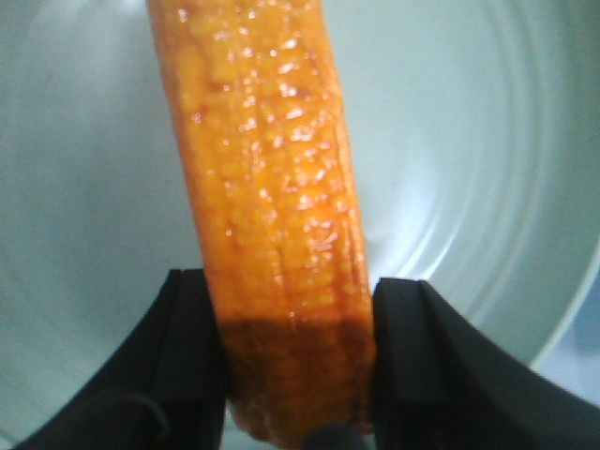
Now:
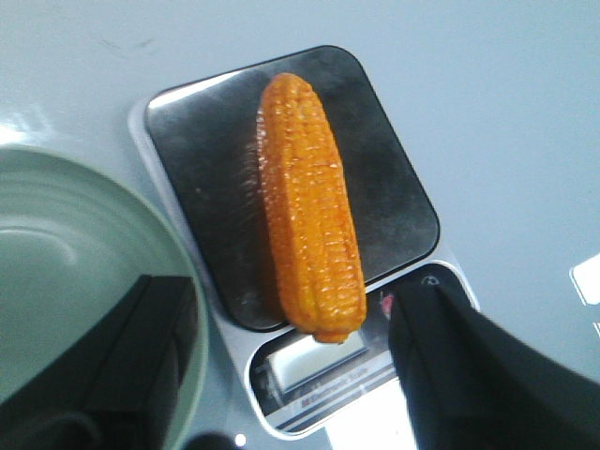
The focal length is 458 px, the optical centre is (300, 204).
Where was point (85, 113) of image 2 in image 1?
out of view
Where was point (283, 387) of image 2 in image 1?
out of view
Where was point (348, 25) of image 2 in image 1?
out of view
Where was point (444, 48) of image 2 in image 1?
out of view
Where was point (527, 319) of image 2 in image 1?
out of view
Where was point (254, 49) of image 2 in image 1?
out of view
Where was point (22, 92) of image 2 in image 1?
out of view
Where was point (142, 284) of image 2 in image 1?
on the gripper
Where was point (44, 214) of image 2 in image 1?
out of view
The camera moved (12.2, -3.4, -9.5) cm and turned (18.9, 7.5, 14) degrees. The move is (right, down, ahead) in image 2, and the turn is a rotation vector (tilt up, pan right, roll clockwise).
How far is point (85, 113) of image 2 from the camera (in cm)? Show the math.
Match in image 1: out of view, so can't triangulate
Estimated depth ≈ 27.2 cm
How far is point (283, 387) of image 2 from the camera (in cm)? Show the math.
Match in image 1: out of view, so can't triangulate
Estimated depth ≈ 24.0 cm
